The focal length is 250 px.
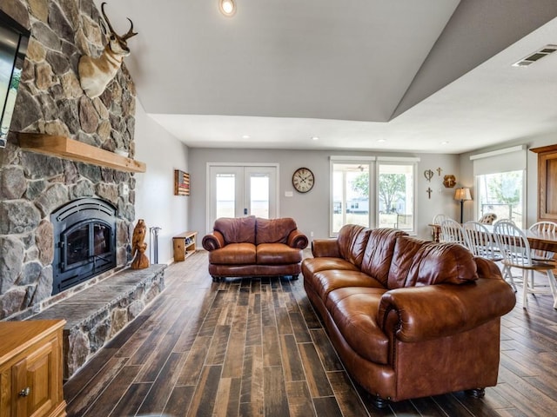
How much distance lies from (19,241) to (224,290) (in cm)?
212

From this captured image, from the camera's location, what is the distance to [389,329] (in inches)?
55.0

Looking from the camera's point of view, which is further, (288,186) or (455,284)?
(288,186)

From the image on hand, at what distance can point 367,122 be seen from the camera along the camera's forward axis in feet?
13.5

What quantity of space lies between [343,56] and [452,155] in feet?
17.1

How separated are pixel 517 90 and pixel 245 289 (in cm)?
411

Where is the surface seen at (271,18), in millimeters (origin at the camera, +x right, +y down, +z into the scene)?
(-71, -2064, 2729)

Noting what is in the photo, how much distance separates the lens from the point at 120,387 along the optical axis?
161 centimetres

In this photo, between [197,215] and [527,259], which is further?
[197,215]

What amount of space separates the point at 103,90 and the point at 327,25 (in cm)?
246

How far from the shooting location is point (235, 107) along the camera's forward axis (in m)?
3.66

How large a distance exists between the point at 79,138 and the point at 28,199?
0.75 metres

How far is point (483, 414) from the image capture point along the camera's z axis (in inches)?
55.4

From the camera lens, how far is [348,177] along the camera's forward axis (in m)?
6.43

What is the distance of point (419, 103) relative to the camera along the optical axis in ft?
11.0

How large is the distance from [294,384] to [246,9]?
11.3 feet

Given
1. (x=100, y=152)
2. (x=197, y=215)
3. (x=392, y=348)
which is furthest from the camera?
(x=197, y=215)

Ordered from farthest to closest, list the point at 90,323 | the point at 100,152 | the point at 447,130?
the point at 447,130 → the point at 100,152 → the point at 90,323

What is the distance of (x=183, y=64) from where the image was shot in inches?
124

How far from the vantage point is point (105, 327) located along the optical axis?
6.84ft

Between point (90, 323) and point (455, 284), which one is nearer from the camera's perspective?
point (455, 284)

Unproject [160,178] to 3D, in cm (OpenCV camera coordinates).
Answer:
(-201, -51, 428)

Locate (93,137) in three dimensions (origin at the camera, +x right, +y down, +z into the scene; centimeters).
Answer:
(-185, -71, 251)
